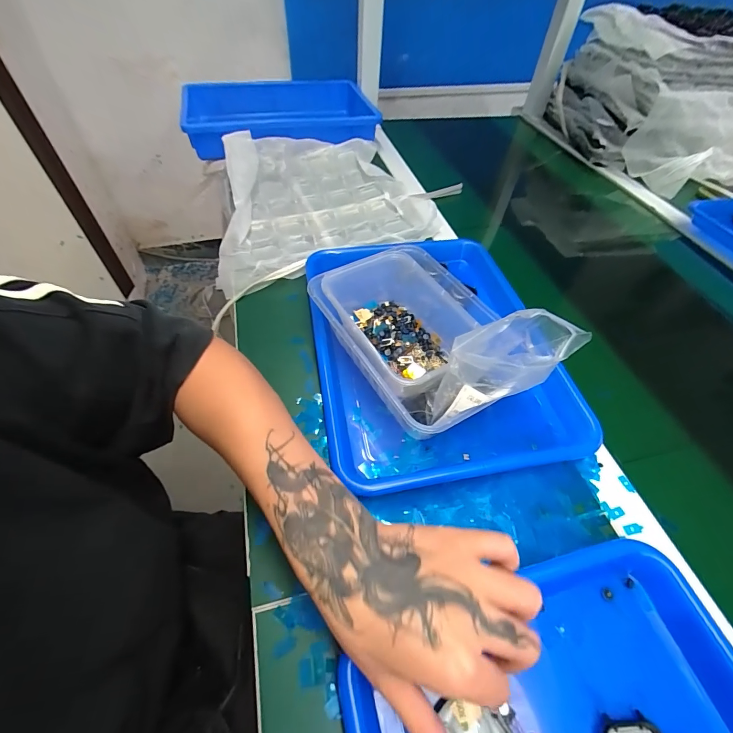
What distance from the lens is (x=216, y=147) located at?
0.648 metres

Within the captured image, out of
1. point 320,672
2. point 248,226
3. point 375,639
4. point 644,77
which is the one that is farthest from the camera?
point 644,77

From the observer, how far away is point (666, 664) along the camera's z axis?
0.248 metres

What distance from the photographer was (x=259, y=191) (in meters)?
0.619

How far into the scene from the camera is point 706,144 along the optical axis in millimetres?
662

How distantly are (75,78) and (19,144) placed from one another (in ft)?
0.787

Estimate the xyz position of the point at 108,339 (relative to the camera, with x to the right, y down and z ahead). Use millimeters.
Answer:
(-178, -18, 251)

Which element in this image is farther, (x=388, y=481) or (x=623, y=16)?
(x=623, y=16)

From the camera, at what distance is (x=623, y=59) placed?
65.6 centimetres

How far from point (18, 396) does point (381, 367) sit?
246mm

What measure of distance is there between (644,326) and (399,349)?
2.378m

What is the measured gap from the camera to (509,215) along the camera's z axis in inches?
41.89

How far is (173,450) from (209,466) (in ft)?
0.389

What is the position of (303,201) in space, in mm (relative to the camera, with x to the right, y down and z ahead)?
(-107, -281, 619)

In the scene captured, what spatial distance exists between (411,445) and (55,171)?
4.424ft

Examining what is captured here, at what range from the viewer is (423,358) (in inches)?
15.65

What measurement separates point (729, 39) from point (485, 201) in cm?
51.8

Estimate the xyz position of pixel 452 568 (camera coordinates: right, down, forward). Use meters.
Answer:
(0.049, 0.116, 0.209)

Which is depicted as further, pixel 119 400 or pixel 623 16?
pixel 623 16

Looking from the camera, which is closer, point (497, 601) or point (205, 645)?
point (497, 601)

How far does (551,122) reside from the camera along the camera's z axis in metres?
0.895

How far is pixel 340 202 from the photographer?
1.964 ft

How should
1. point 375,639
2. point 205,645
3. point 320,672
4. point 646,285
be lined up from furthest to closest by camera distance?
point 646,285 > point 205,645 > point 320,672 > point 375,639
